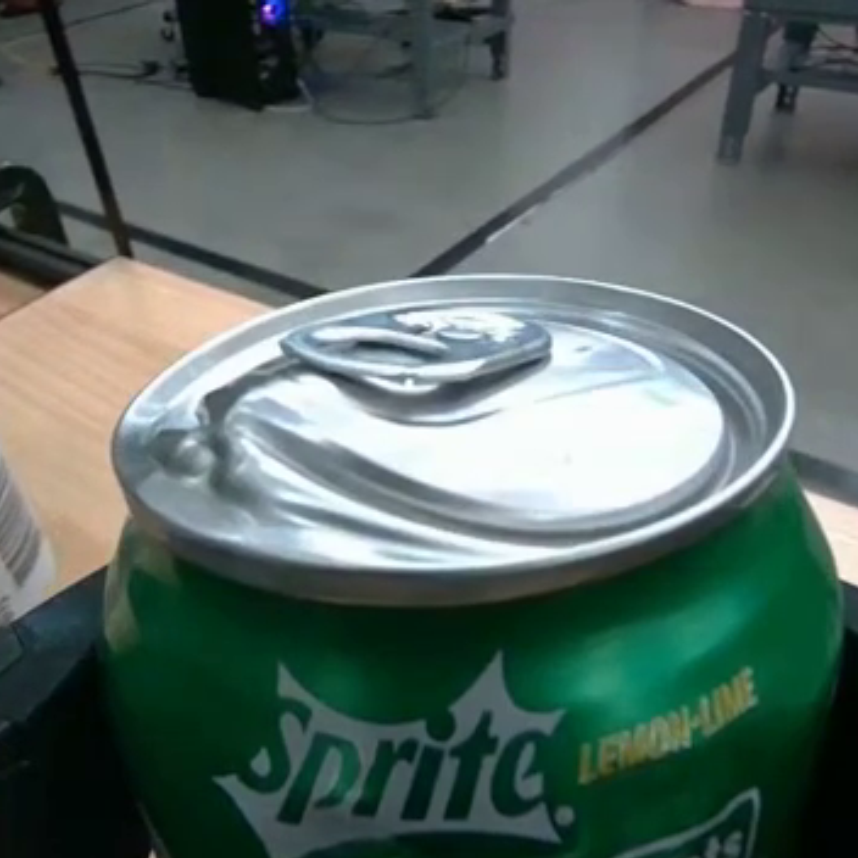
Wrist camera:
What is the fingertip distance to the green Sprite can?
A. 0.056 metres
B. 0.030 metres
A
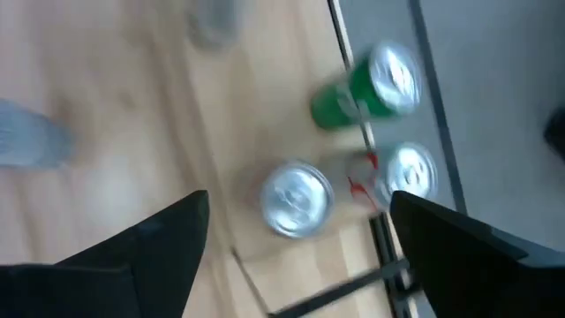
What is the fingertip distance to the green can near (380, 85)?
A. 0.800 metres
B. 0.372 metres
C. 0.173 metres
C
